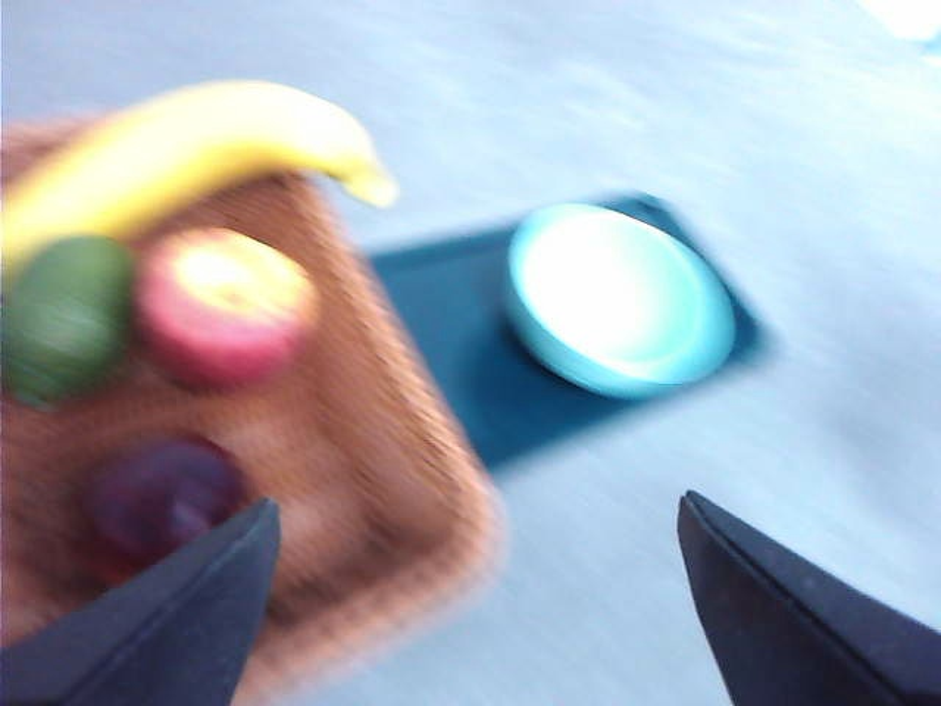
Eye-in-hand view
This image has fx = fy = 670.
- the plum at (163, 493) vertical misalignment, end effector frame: 0.061 m down
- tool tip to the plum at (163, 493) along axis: 0.104 m
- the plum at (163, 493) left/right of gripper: left
